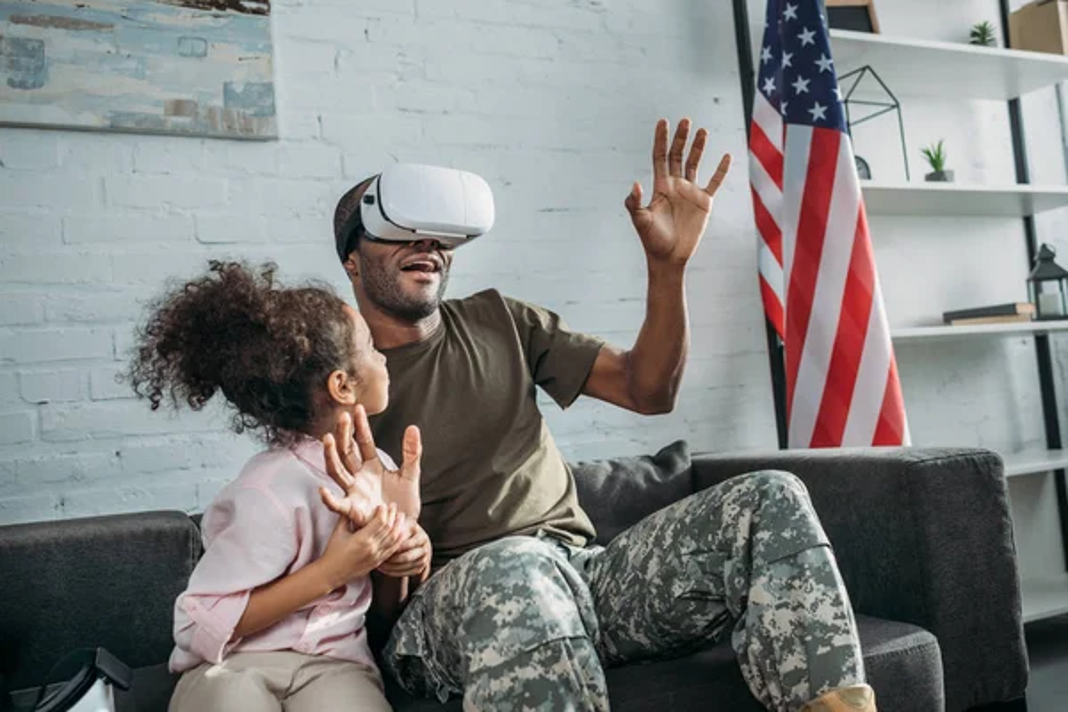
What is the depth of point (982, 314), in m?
2.990
